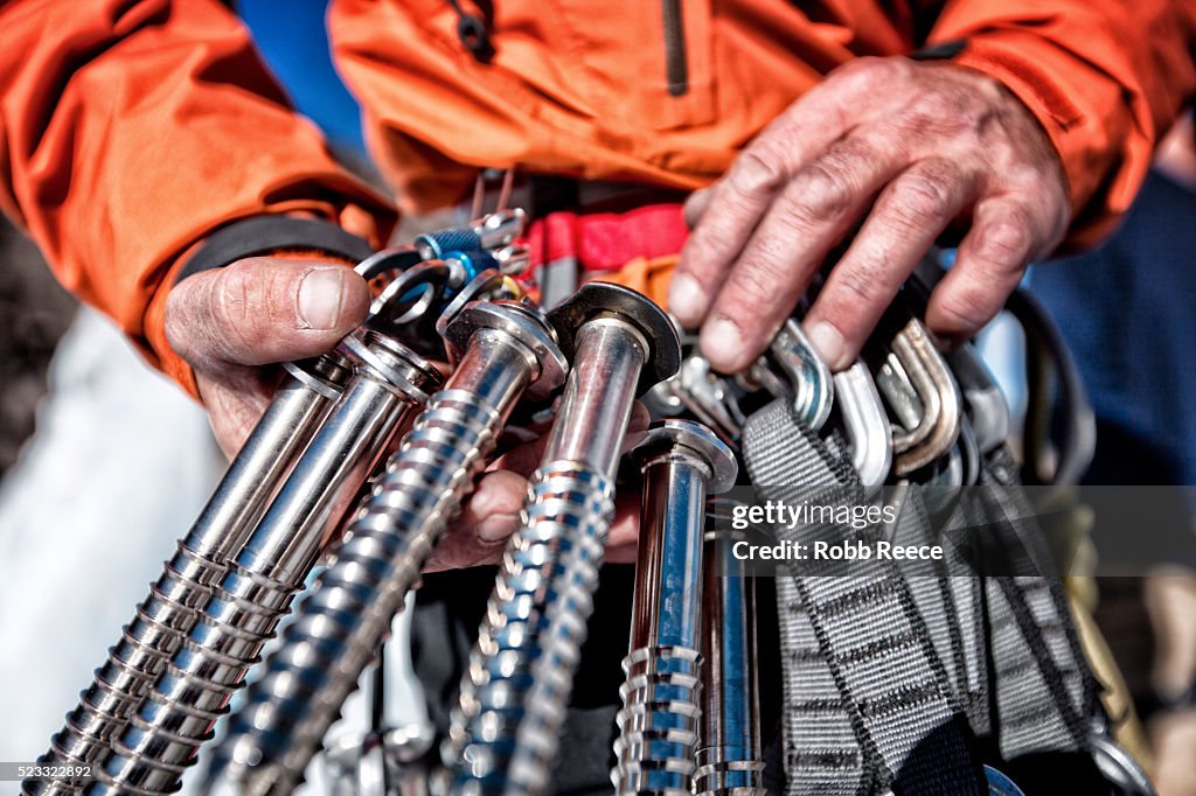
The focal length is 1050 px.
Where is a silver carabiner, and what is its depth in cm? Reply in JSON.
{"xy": [927, 395], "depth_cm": 35.5}
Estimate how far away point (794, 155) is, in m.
0.367
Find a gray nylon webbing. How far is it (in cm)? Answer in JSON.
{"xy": [854, 648], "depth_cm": 31.4}
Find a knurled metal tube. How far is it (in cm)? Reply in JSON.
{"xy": [261, 581], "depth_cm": 27.9}
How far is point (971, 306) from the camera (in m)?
0.366
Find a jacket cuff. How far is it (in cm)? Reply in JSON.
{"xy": [233, 251], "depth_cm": 38.3}
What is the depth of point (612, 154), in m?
0.415
